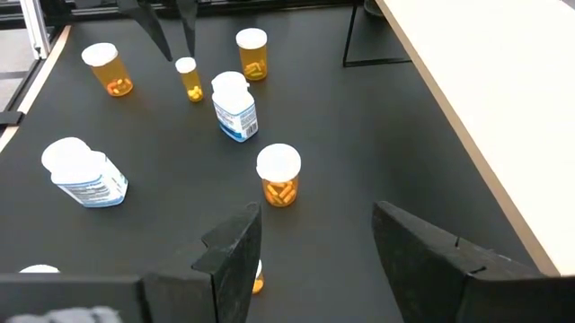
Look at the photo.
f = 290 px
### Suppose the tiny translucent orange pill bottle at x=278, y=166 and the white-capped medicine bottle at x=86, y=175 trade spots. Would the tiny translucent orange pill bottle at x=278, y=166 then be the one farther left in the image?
Yes

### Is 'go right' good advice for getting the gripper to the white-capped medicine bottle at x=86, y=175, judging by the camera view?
No

